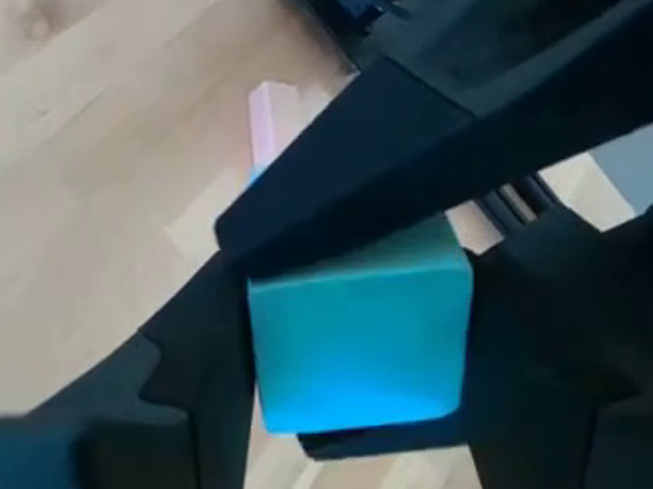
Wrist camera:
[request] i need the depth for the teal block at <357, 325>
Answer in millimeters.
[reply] Approximately 88 mm.
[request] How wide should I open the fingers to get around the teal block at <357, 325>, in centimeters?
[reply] About 2.9 cm across.
